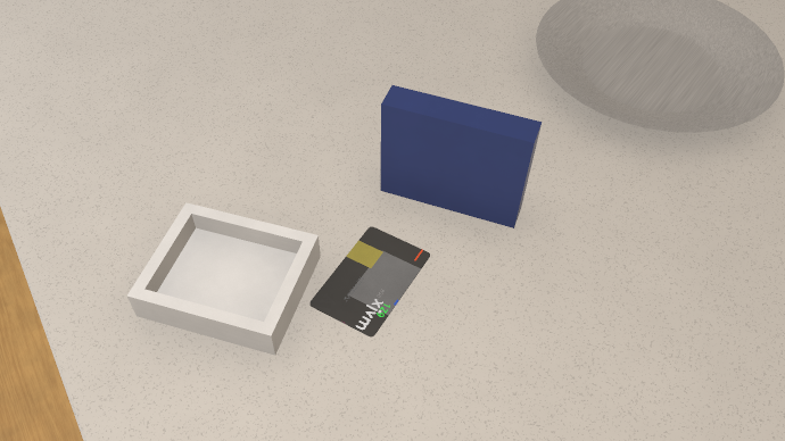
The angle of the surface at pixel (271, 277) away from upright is 90 degrees.
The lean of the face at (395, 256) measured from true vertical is 90 degrees.
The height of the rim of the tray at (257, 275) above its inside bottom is 0.017 metres.
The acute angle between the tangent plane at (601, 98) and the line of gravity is 68 degrees.
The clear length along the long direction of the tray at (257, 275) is 0.088 metres.
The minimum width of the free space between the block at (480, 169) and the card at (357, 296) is 0.038 metres.
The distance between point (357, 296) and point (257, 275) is 0.074 metres.
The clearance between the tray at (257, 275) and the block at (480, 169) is 0.081 metres.
